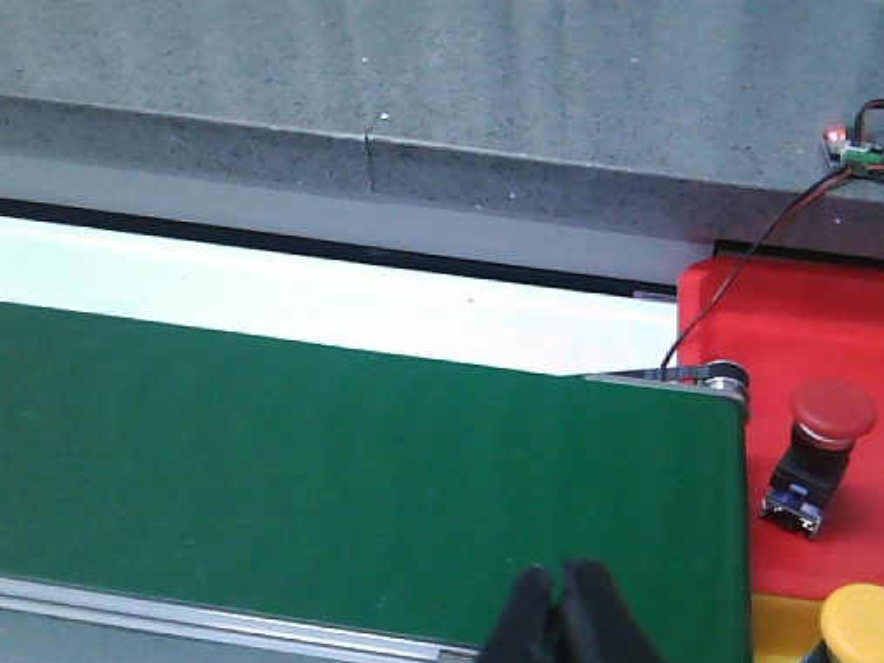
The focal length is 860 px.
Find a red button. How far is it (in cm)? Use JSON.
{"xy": [830, 409], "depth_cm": 38.7}
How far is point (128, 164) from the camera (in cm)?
55.7
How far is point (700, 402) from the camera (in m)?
0.399
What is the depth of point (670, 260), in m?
0.559
